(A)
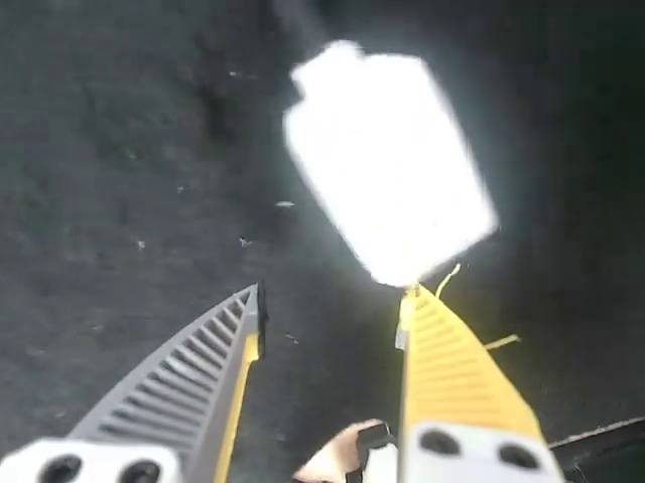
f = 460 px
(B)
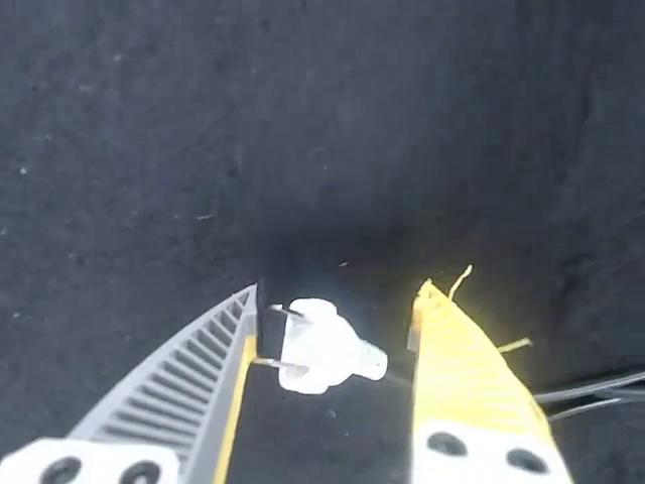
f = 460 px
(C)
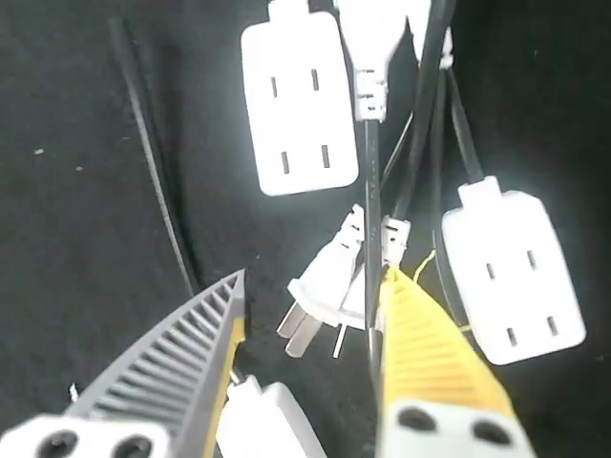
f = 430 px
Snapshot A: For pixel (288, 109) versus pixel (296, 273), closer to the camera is pixel (288, 109).
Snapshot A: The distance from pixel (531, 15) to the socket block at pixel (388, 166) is 50mm.
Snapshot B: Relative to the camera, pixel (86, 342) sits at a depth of 158mm.
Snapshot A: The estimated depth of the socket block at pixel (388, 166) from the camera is 129mm.
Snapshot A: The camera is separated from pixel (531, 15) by 112mm.
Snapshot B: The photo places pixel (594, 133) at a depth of 122mm.
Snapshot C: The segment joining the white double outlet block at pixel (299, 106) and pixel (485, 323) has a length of 88mm.
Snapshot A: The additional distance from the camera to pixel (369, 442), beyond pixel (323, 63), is 63mm.
